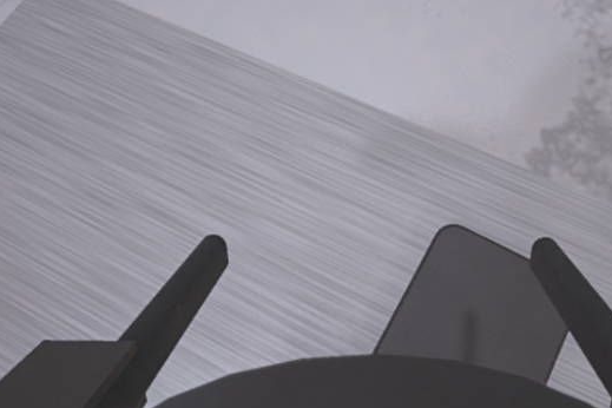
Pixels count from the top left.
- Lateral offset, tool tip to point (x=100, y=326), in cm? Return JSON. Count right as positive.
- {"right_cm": -13.1}
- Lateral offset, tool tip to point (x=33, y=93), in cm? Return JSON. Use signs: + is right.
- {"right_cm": -19.6}
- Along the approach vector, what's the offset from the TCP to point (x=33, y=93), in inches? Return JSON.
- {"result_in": 5.7}
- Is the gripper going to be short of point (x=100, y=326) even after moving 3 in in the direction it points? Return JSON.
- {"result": false}
